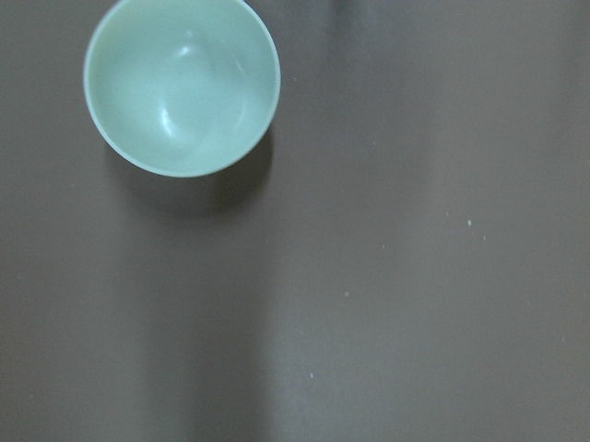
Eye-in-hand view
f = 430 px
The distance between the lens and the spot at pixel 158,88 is 34.2 cm.
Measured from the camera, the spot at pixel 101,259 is 34.9 cm away.
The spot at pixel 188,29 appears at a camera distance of 33.0 cm.
